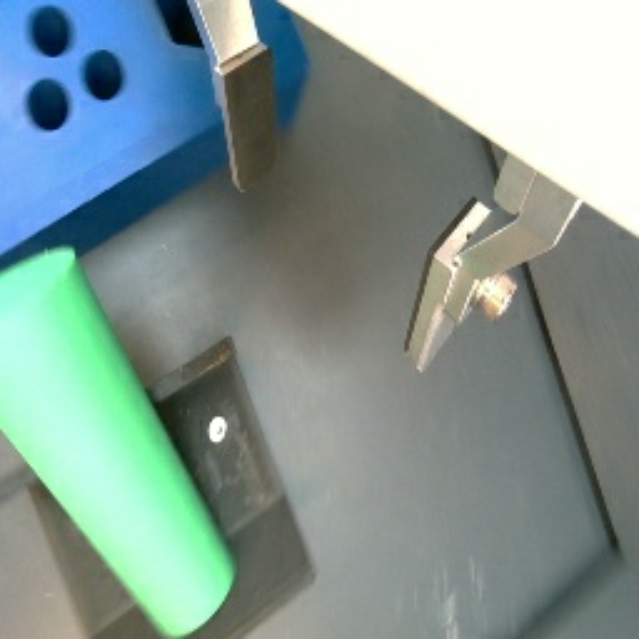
The point at (328, 118) is farther from the camera than the point at (146, 465) by 4.2 inches.
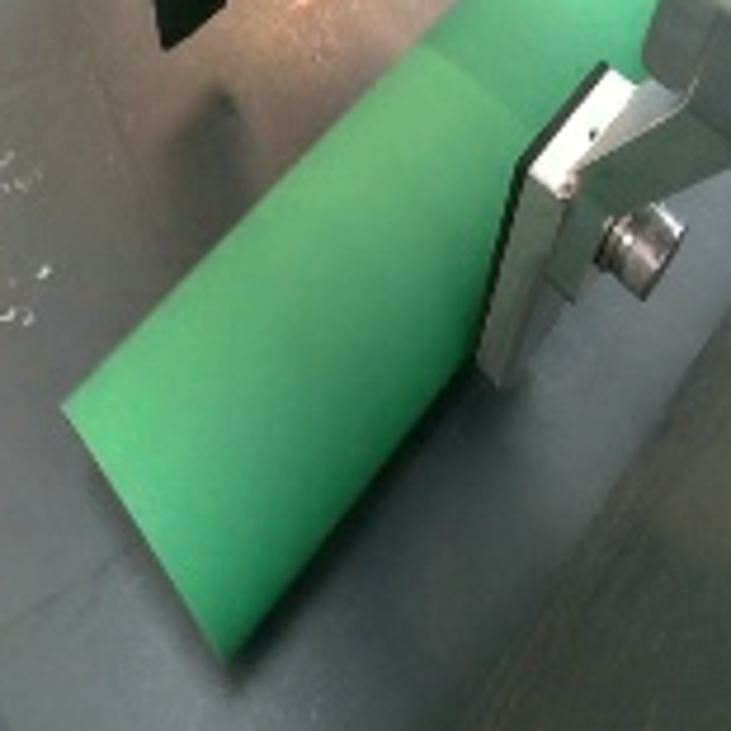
The point at (323, 44) is farther from the camera than the point at (82, 554) by 1.8 inches.
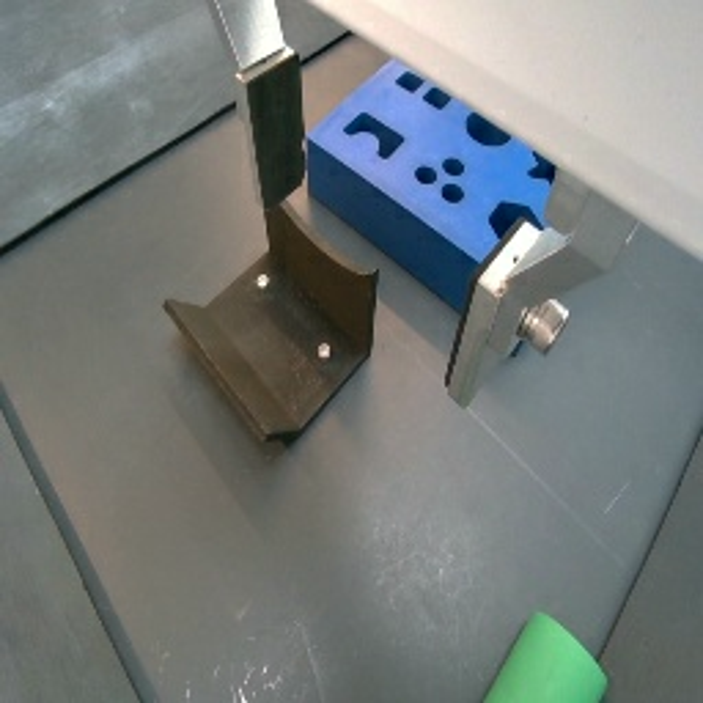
The point at (207, 124) is farther from the camera than the point at (509, 536) by 7.5 inches.
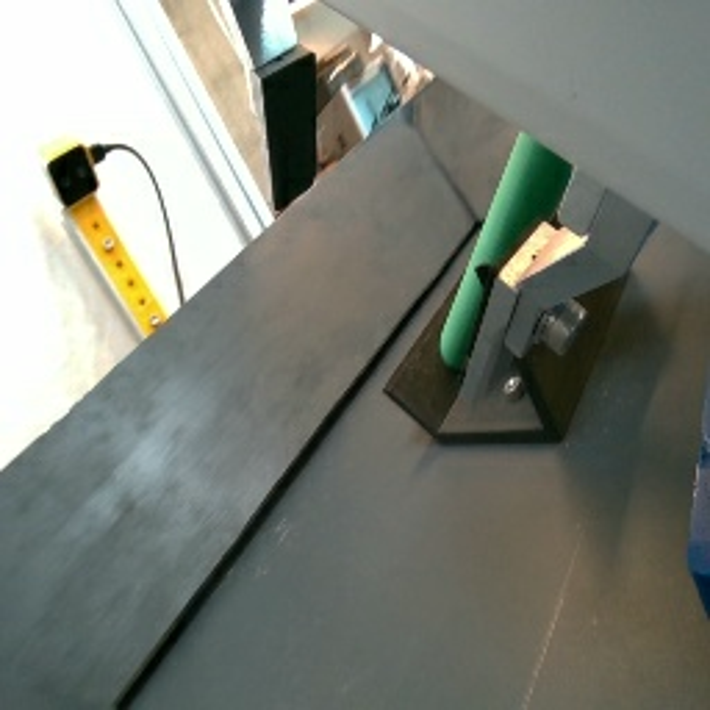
The point at (400, 214) is farther from the camera than the point at (270, 536) by 8.6 inches.
